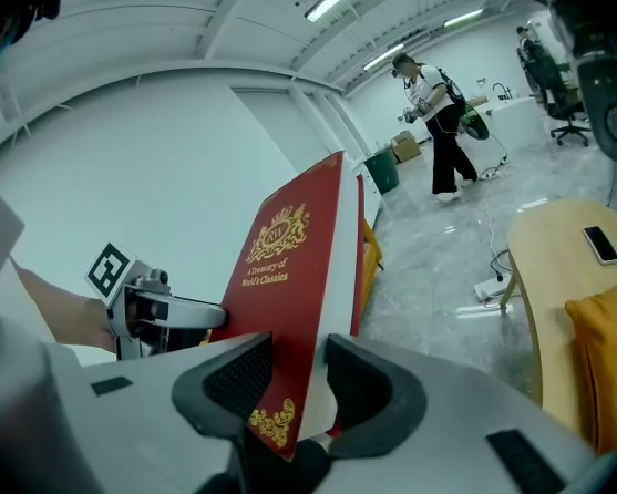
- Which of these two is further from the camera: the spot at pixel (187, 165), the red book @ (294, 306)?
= spot at pixel (187, 165)
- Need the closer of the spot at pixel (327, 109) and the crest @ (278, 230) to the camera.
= crest @ (278, 230)
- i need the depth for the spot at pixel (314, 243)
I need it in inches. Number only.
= 5.3
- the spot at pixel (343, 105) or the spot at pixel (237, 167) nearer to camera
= spot at pixel (237, 167)
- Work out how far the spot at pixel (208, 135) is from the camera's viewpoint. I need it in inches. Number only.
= 43.9
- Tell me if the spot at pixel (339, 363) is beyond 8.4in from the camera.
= No.
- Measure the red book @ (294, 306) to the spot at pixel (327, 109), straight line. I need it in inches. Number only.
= 154.5
